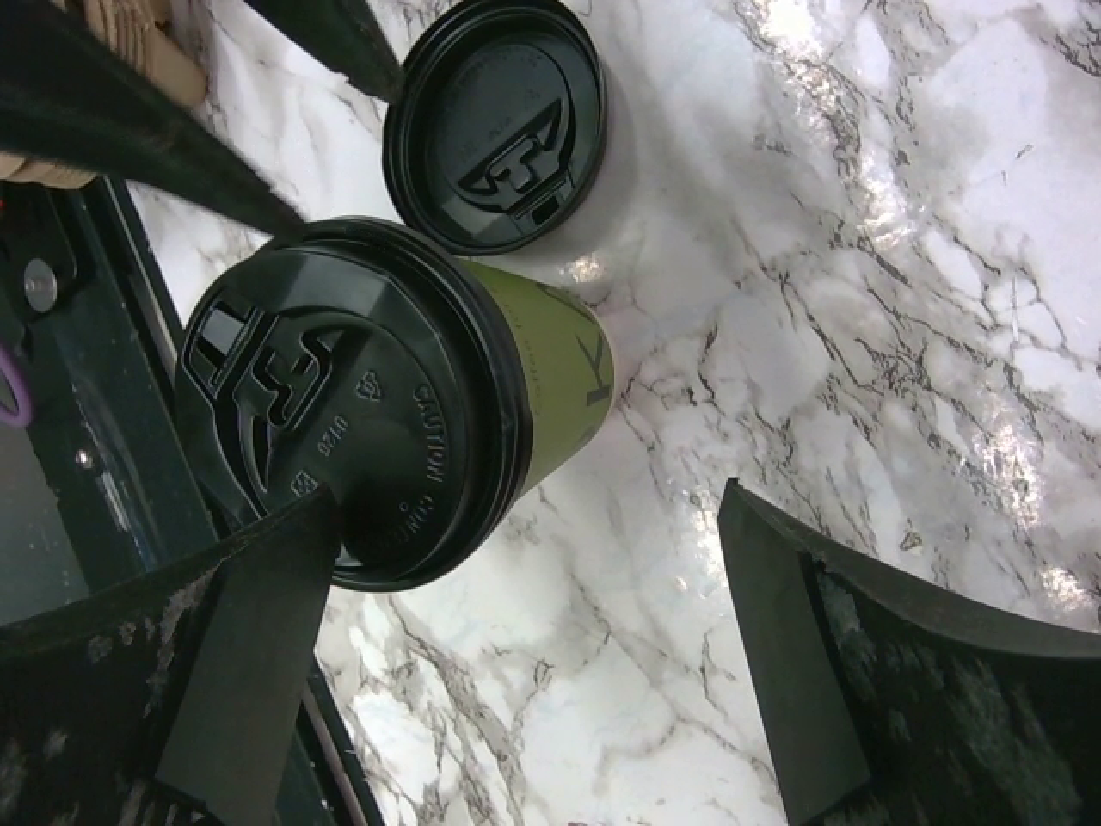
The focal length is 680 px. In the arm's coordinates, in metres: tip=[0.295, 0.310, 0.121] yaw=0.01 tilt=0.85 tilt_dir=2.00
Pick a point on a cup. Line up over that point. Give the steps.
Cup: pixel (381, 369)
Where the gripper would land: (659, 439)
Error right in the picture: about -0.027 m
Error up in the picture: about 0.030 m
Picture right, in the arm's axes = (cos(yaw), sin(yaw)) = (cos(0.01), sin(0.01)) = (1.000, 0.010)
Picture up, in the arm's axes = (-sin(yaw), cos(yaw)) = (-0.010, 1.000)
Move = error right * picture right + error up * picture up = -0.027 * (1.000, 0.010) + 0.030 * (-0.010, 1.000) = (-0.027, 0.030) m
Goal = tip + move = (0.295, 0.310) + (-0.027, 0.030) = (0.268, 0.340) m
Distance to move = sqrt((-0.027)^2 + 0.030^2) = 0.040 m
Lined up already (within 0.02 m)? 0.040 >= 0.02, so no
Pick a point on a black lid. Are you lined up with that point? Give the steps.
Black lid: pixel (494, 136)
Where the gripper would land: (659, 439)
Error right in the picture: about -0.061 m
Error up in the picture: about 0.111 m
Picture right, in the arm's axes = (cos(yaw), sin(yaw)) = (cos(0.01), sin(0.01)) = (1.000, 0.010)
Picture up, in the arm's axes = (-sin(yaw), cos(yaw)) = (-0.010, 1.000)
Move = error right * picture right + error up * picture up = -0.061 * (1.000, 0.010) + 0.111 * (-0.010, 1.000) = (-0.062, 0.110) m
Goal = tip + move = (0.295, 0.310) + (-0.062, 0.110) = (0.233, 0.420) m
Distance to move = sqrt((-0.062)^2 + 0.110^2) = 0.126 m
Lined up (within 0.02 m)? 0.126 >= 0.02, so no
